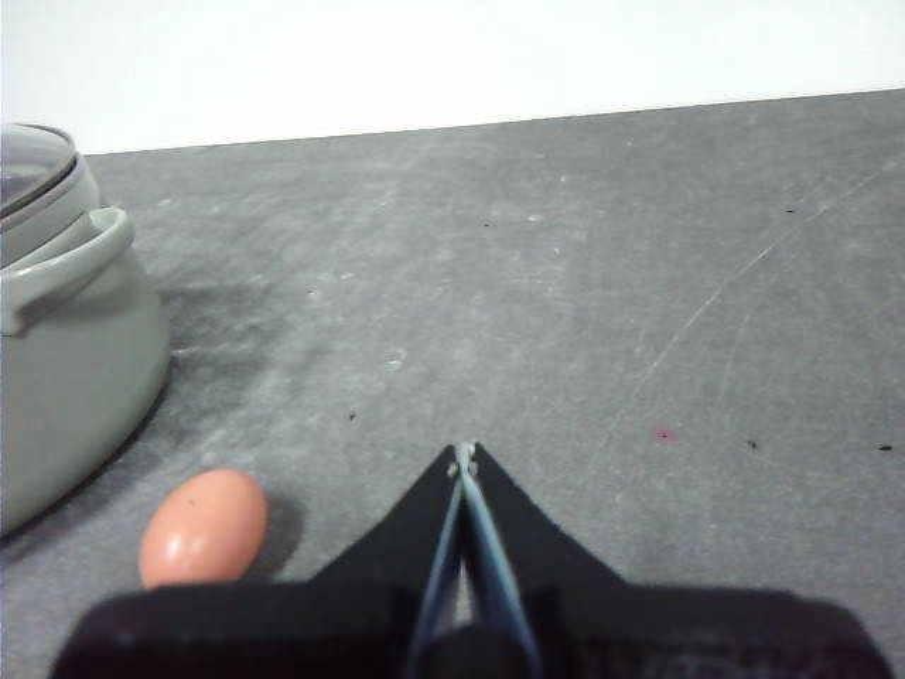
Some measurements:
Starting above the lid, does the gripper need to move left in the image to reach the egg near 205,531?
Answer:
No.
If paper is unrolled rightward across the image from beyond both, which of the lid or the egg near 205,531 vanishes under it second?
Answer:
The egg.
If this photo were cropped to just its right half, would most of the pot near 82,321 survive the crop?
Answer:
No.
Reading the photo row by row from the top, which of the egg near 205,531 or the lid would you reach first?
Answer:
The lid.
